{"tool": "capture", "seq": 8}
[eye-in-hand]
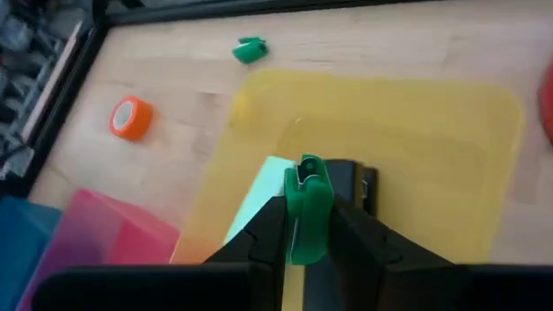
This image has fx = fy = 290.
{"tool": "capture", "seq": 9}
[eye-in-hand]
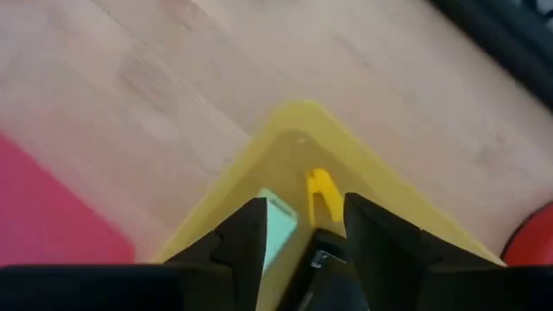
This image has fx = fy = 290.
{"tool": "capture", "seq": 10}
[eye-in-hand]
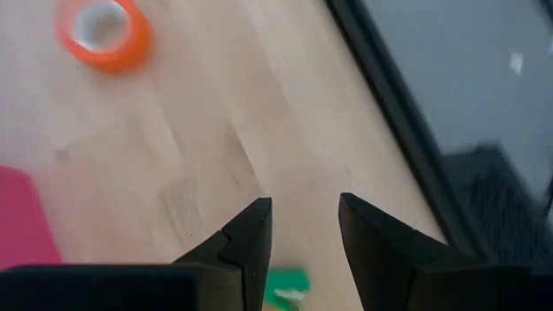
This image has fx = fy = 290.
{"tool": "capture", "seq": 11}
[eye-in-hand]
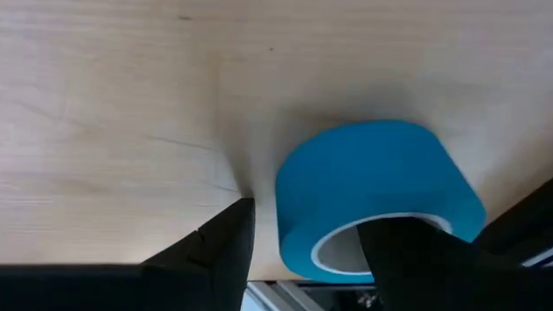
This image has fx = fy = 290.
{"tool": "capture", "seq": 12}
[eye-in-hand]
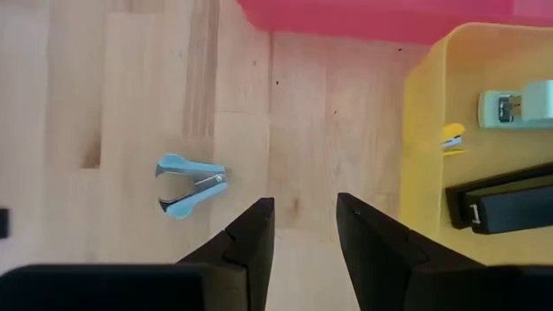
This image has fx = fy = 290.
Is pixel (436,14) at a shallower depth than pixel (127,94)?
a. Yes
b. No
a
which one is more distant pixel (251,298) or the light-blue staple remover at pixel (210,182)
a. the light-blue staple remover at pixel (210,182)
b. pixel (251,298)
a
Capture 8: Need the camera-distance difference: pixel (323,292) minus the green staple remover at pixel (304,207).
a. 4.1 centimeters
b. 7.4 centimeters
b
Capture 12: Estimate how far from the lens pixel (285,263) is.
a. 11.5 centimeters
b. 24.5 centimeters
b
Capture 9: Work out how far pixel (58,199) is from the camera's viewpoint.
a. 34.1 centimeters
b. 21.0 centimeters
b
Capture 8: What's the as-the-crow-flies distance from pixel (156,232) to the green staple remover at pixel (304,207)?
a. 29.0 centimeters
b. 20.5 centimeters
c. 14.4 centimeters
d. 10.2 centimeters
a
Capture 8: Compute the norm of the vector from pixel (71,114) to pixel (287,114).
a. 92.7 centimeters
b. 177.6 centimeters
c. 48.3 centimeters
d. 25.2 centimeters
c
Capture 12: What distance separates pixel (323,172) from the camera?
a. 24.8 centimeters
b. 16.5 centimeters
a
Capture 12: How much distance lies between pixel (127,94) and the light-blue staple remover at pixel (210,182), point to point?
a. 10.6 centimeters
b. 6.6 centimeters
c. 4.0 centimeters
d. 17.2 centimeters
a
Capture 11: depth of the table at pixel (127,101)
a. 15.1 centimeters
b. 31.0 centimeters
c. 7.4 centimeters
c
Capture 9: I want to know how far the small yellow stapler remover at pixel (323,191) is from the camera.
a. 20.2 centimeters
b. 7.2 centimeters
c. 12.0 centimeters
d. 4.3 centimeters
a
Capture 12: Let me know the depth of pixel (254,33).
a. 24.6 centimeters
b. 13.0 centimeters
a
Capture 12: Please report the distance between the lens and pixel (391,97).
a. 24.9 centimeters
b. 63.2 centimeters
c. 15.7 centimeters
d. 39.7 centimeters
a
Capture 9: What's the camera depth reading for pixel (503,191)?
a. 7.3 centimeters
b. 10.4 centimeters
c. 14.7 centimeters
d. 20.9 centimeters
d
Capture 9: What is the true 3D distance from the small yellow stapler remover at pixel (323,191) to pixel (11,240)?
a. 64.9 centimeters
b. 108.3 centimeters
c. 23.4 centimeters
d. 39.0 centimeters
c
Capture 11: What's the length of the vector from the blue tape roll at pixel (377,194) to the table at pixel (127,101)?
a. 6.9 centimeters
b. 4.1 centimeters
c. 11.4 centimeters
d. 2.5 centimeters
a
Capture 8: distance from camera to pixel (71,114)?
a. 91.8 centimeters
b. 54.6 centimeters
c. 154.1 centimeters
b
